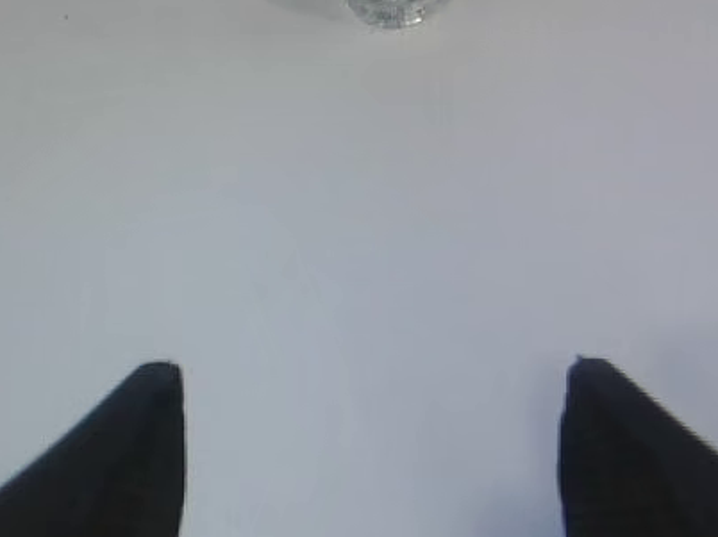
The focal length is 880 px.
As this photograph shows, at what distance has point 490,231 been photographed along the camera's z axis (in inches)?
15.73

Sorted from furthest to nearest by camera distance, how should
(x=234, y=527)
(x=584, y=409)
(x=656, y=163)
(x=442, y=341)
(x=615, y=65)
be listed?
1. (x=615, y=65)
2. (x=656, y=163)
3. (x=442, y=341)
4. (x=234, y=527)
5. (x=584, y=409)

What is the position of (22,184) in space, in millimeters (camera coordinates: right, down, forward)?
(-173, -43, 451)

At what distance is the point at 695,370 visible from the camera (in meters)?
0.35

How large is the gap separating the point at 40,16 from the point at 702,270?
399 millimetres

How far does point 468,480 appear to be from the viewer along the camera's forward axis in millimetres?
342

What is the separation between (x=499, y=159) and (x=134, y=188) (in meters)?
0.18

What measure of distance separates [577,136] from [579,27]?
0.08 meters

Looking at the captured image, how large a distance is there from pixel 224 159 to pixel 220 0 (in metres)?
0.12

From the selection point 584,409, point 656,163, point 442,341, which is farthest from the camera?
point 656,163

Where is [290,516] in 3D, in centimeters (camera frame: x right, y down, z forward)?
(-2.6, 9.3, 34.3)

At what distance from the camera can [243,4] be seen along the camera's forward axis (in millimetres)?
504

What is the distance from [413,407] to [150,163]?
190mm

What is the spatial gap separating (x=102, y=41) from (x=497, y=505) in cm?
34.0

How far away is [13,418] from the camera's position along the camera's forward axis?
38.1cm

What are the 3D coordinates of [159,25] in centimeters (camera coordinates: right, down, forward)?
(-11.7, -14.2, 50.4)

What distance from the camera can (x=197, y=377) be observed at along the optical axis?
379 millimetres

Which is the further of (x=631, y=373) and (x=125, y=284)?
(x=125, y=284)

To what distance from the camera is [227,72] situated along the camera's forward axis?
18.76 inches

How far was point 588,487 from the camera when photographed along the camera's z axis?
0.11 m

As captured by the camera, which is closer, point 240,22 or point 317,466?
point 317,466

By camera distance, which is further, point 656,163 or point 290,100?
point 290,100

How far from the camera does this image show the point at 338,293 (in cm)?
39.2
